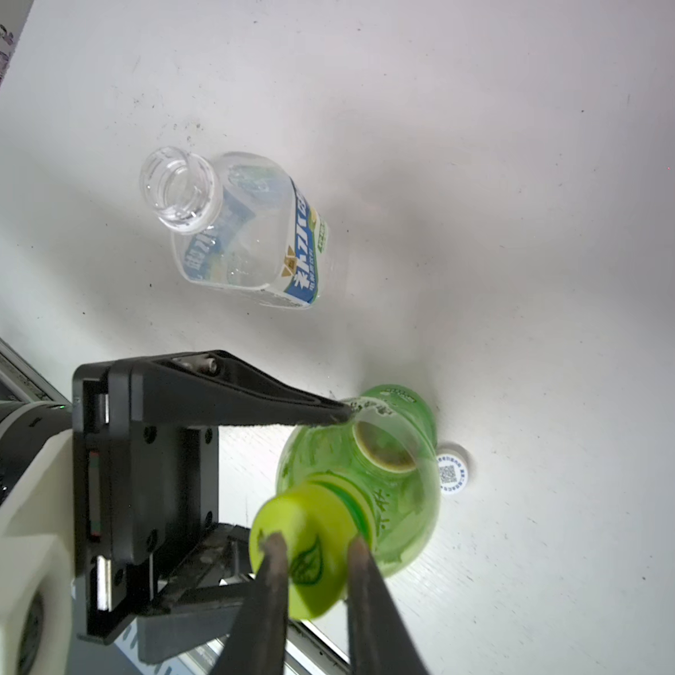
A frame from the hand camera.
Tell me the gap between the fingertips and the white cap at [450, 474].
A. 22.8 centimetres B. 5.0 centimetres C. 10.7 centimetres
A
distance gripper fingertips→the yellow-green cap at [303, 553]?
0.3 centimetres
